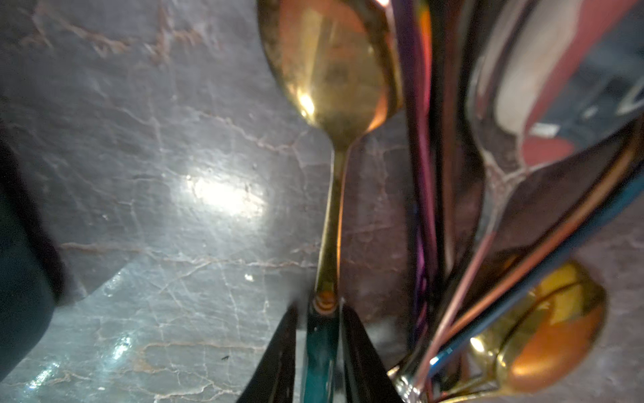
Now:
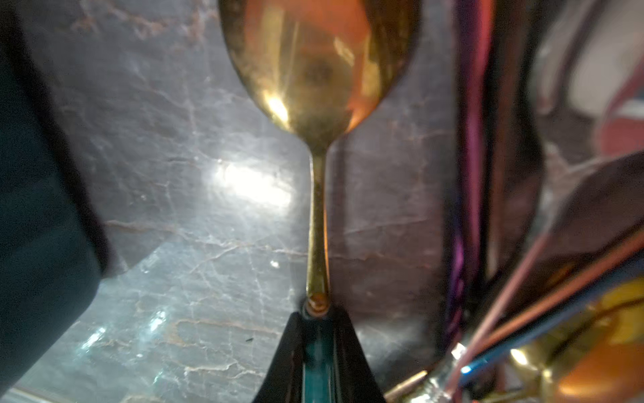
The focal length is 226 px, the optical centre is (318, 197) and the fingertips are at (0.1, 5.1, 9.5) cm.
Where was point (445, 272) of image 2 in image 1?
[411, 274]
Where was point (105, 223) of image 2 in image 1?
[61, 246]
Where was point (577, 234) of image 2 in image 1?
[515, 232]
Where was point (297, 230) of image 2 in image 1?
[270, 242]
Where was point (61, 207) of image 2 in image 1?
[7, 231]
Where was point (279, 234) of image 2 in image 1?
[253, 247]
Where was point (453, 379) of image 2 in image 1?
[423, 372]
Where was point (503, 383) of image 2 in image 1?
[466, 371]
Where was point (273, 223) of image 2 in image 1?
[246, 237]
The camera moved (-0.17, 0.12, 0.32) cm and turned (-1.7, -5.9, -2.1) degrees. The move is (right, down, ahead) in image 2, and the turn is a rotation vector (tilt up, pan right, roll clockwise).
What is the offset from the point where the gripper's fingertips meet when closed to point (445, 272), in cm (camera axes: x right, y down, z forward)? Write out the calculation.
In image 1: (411, 274)
Lens distortion: small, but non-square pixels can throw off triangulation
Depth ≈ 7.8 cm
Right of the camera ≈ 4.4 cm
Down from the camera ≈ 2.4 cm
Offset = (right, down, depth) - fingertips = (4.4, 2.4, 7.8) - (0.1, 5.1, 9.5) = (4.3, -2.7, -1.7) cm
Between the fingers? no
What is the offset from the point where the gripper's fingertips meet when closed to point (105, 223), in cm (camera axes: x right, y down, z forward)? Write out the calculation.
In image 1: (61, 246)
Lens distortion: small
With the camera's turn undone = (61, 246) rotated by (1.7, 5.9, 2.1) degrees = (109, 226)
Parallax in x = 109 - 105 = 4 px, too small to triangulate
Depth ≈ 9.2 cm
Right of the camera = (x - centre x) × depth / focal length = (105 - 318) × 9.2 / 226 = -8.7 cm
Down from the camera = (y - centre y) × depth / focal length = (223 - 197) × 9.2 / 226 = 1.1 cm
Offset = (right, down, depth) - fingertips = (-8.7, 1.1, 9.2) - (0.1, 5.1, 9.5) = (-8.8, -4.0, -0.3) cm
Between the fingers? no
